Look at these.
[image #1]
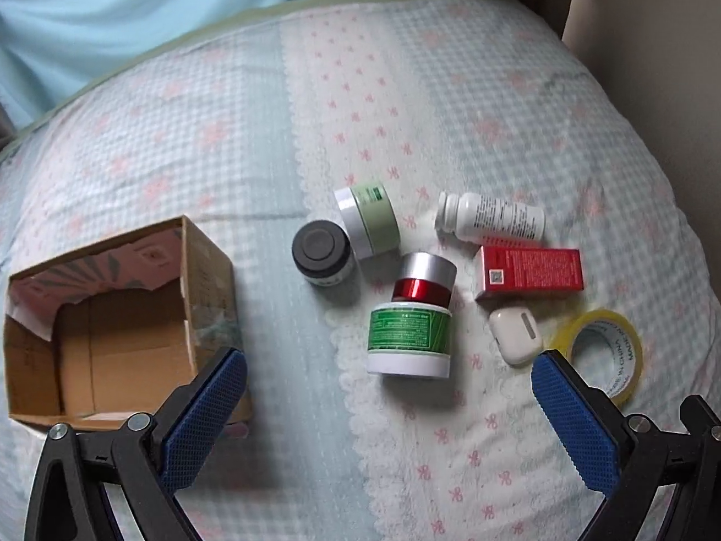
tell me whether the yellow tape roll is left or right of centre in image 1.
right
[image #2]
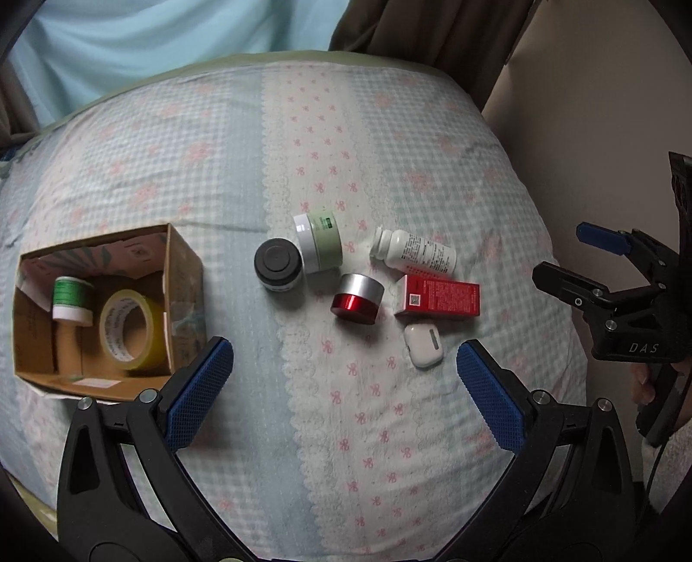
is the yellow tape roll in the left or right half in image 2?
left
